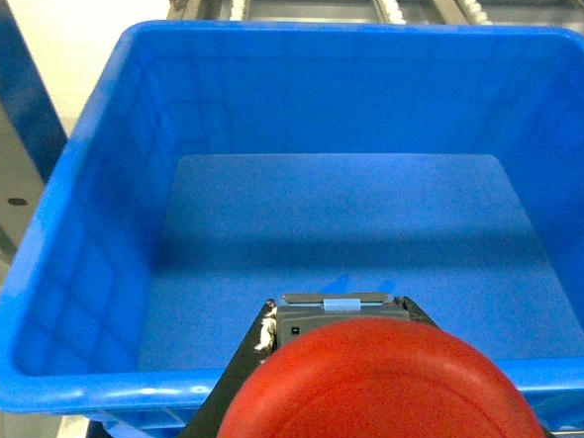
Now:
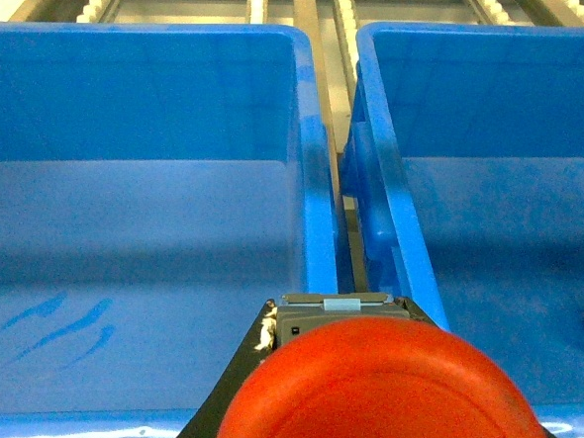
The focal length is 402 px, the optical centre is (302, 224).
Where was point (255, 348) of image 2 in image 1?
on the gripper
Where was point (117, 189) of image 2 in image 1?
[354, 180]
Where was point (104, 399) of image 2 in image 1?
hidden
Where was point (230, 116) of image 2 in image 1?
[469, 111]
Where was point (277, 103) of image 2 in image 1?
[519, 99]
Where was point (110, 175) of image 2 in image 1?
[342, 167]
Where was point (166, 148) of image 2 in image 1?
[394, 142]
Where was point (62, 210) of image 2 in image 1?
[312, 199]
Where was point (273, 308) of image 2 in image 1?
on the gripper
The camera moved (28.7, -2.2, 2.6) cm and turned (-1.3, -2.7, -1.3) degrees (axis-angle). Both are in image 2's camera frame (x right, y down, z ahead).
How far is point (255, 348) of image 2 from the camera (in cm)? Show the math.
Match in image 1: it moves with the camera, so can't triangulate
Depth by eye ≈ 8.2 cm
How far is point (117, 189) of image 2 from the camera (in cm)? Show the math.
Match in image 1: (354, 180)
Lens distortion: small
With the camera's turn undone = (354, 180) rotated by (1.3, 2.7, 1.3) degrees = (375, 172)
Parallax in x = 375 - 117 = 258 px
Pixels from centre = 375 - 302 = 73 px
Depth = (focal length · move right - pixels from centre · move ahead) / parallax = (402 · 28.7 - 73 · 2.6) / 258 = (11537.4 - 189.8) / 258 = 11347.6 / 258 = 44.0 cm
